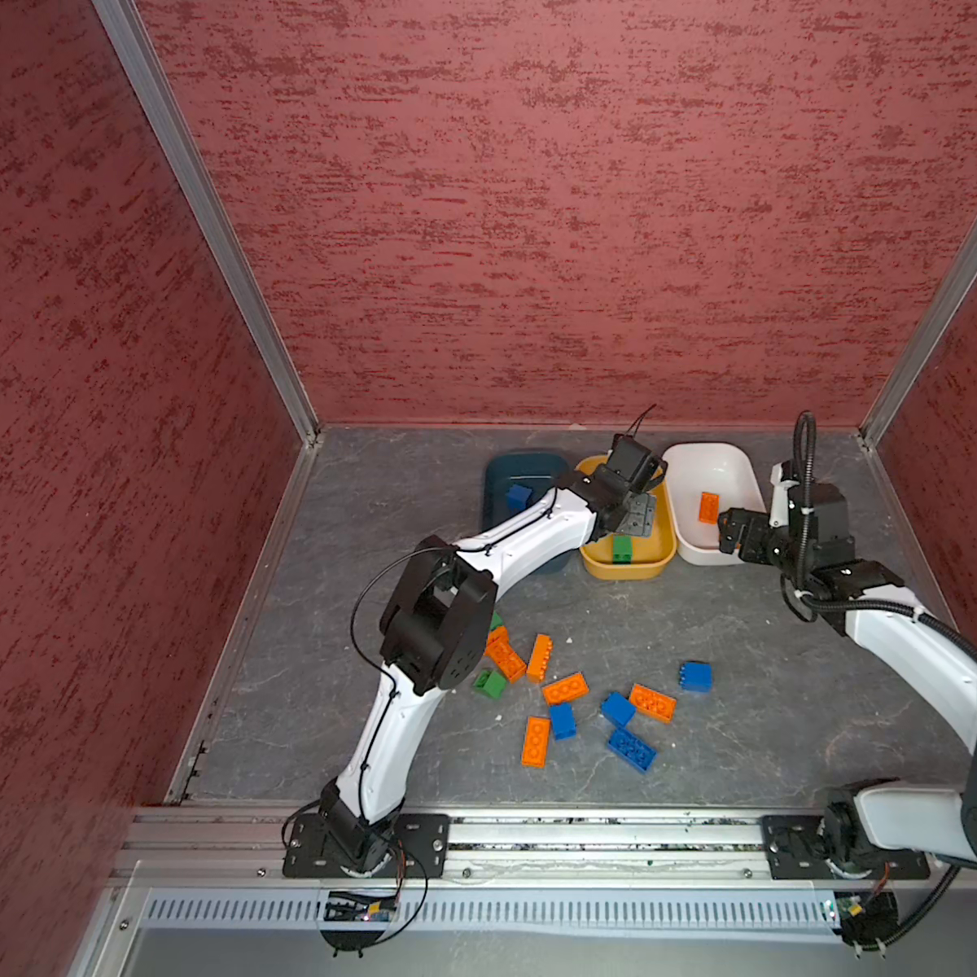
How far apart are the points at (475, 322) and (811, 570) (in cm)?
71.2
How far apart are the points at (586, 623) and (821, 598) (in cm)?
42.4
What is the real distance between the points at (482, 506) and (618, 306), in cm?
42.4
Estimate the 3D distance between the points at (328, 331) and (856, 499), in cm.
104.6
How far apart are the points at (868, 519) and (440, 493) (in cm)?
80.6
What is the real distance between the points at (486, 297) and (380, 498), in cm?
42.5
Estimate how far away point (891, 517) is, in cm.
112.1
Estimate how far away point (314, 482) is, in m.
1.163
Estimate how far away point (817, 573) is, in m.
0.650
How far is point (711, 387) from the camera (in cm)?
118.1
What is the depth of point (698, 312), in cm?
104.4
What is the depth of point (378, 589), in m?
1.002
